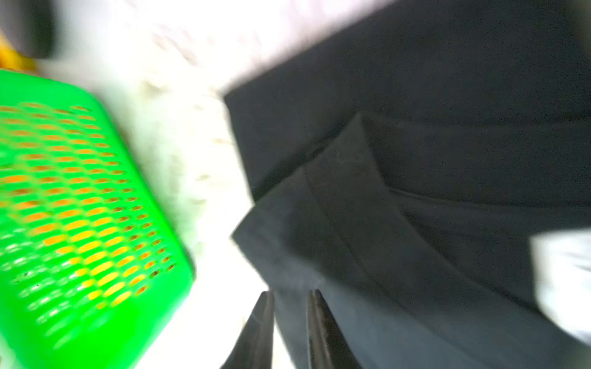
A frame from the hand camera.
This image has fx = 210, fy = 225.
Relative to my gripper, is the green basket located at (97, 272) on the left or the right? -> left
how much further forward from the gripper tips to the green basket located at (97, 272)
A rough figure will do. -> 3 centimeters
